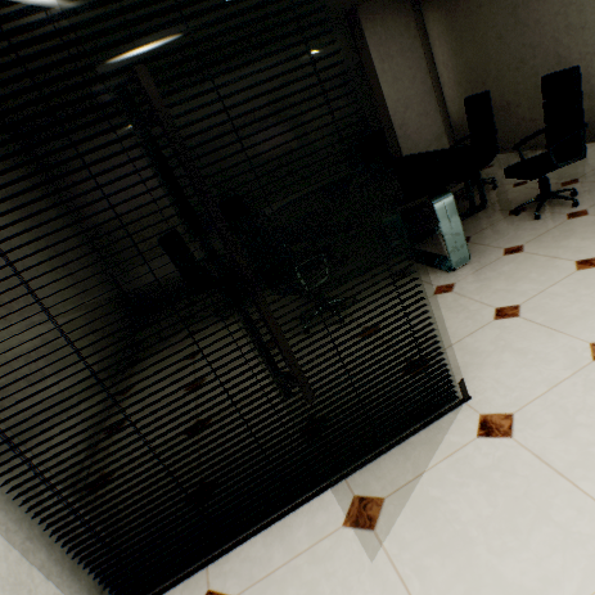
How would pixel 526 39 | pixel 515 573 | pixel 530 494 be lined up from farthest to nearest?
pixel 526 39 → pixel 530 494 → pixel 515 573

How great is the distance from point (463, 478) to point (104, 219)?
265 inches

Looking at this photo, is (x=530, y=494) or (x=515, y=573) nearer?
(x=515, y=573)

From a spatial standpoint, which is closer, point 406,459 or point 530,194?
point 406,459

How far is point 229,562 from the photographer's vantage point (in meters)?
1.90

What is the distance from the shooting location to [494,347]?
7.90ft

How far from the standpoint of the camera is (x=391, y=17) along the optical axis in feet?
22.6

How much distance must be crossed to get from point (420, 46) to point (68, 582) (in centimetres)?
828

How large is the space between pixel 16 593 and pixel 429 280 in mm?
3290

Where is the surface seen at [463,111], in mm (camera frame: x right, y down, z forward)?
(3113, -3440, 7464)

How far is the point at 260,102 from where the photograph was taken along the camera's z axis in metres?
7.08

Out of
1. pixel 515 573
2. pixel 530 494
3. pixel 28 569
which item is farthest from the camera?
pixel 28 569

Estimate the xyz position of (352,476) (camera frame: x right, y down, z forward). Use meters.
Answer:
(0.29, 0.90, 2.02)

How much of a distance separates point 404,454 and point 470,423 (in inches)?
14.6

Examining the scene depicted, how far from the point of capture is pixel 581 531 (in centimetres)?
131

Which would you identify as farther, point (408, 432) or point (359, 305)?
point (359, 305)

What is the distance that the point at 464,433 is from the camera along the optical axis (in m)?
1.93

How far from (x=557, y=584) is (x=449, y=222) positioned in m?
2.75

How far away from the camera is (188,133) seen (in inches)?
273

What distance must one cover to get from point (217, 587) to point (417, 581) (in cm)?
90

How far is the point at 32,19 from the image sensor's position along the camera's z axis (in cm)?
333

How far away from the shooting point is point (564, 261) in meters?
2.93

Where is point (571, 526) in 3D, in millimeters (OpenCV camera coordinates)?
(979, 818, 1342)
